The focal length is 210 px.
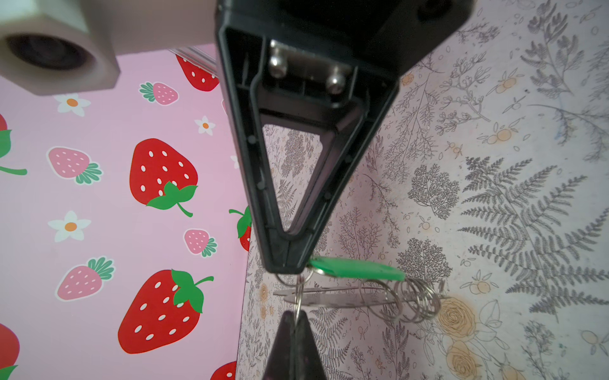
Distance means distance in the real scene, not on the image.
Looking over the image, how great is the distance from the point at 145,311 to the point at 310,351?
0.61 m

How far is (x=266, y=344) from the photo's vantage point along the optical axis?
0.49m

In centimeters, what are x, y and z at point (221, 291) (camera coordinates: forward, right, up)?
(62.5, -21.7, -25.1)

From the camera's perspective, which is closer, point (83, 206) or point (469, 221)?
point (469, 221)

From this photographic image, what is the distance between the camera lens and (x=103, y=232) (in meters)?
0.50

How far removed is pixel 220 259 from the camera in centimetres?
64.1

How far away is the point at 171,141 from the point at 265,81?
0.67 meters

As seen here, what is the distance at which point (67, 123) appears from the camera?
1.632 ft

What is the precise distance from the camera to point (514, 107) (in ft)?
0.76

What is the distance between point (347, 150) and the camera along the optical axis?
0.08 metres

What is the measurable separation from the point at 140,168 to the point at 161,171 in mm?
47

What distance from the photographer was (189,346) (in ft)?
1.81

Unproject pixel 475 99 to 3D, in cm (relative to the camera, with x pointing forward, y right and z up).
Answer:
(26.2, 22.2, 11.5)

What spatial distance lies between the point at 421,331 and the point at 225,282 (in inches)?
20.91

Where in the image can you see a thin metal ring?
(299, 296)

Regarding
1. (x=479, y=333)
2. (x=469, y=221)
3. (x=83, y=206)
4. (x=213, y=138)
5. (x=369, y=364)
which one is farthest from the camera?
(x=213, y=138)

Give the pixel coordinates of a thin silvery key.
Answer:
(332, 298)

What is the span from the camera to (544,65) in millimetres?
220

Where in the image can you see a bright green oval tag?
[357,268]

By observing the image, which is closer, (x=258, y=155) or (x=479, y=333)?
(x=258, y=155)
